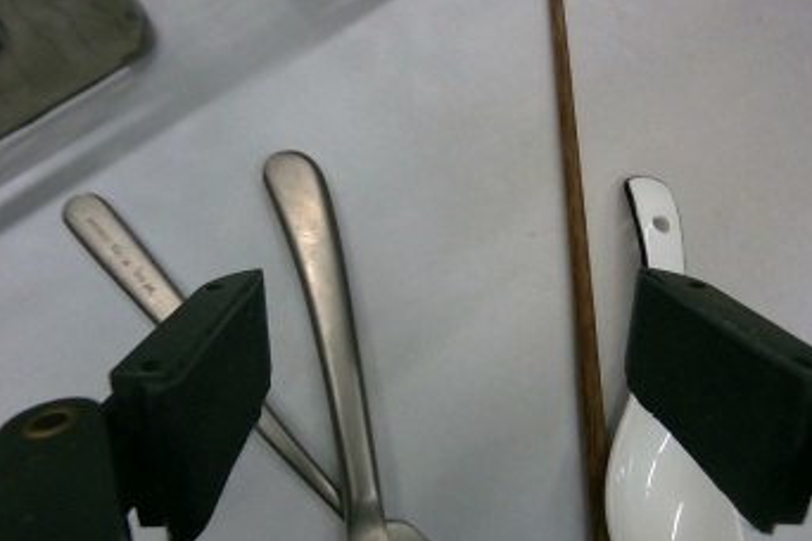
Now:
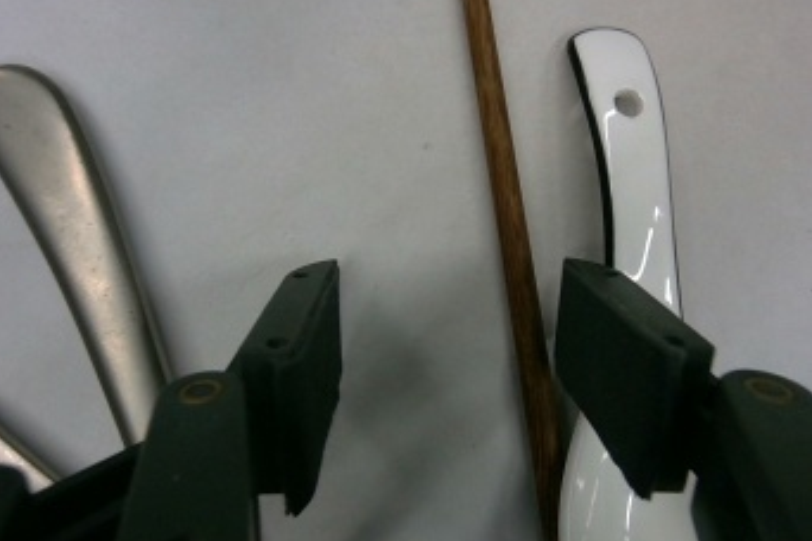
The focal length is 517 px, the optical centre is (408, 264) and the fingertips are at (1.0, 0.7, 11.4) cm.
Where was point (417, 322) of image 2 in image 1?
[515, 345]
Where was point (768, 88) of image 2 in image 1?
[746, 226]
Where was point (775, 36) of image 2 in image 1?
[750, 195]
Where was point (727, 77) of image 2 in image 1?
[720, 216]
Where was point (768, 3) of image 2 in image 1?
[746, 174]
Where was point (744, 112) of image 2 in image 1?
[731, 239]
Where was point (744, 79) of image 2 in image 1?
[731, 218]
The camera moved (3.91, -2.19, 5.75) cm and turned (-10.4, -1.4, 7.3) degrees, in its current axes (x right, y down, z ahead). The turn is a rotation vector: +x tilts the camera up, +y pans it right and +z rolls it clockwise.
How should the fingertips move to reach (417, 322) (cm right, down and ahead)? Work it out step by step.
In image 1: (515, 345)
Lens distortion: small
Without the rotation = (515, 345) rotated by (10.4, 1.4, -7.3) degrees = (531, 236)
Disparity in x = 531 - 417 = 114 px
Pixels from centre = 531 - 408 = 123 px
Depth = (focal length × move right - pixels from centre × move ahead) / disparity = (517 × 3.91 - 123 × 5.75) / 114 = (2021.47 - 707.25) / 114 = 1314.22 / 114 = 11.5 cm
Right of the camera = (x - centre x) × depth / focal length = (417 - 408) × 11.5 / 517 = 0.2 cm
Down from the camera = (y - centre y) × depth / focal length = (322 - 264) × 11.5 / 517 = 1.3 cm
From the fingertips = (right, down, depth) - fingertips = (0.2, 1.3, 11.5) - (1.0, 0.7, 11.4) = (-0.8, 0.6, 0.1) cm
Between the fingers? yes
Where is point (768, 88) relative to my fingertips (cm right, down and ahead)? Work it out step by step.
In image 1: (746, 226)
Lens distortion: small
Without the rotation = (746, 226) rotated by (10.4, 1.4, -7.3) degrees = (764, 81)
Disparity in y = 81 - 88 = -7 px, too small to triangulate
Estimated depth ≈ 12.0 cm
Right of the camera = (x - centre x) × depth / focal length = (768 - 408) × 12.0 / 517 = 8.4 cm
Down from the camera = (y - centre y) × depth / focal length = (88 - 264) × 12.0 / 517 = -4.1 cm
From the fingertips = (right, down, depth) - fingertips = (8.4, -4.1, 12.0) - (1.0, 0.7, 11.4) = (7.4, -4.8, 0.6) cm
Between the fingers? no
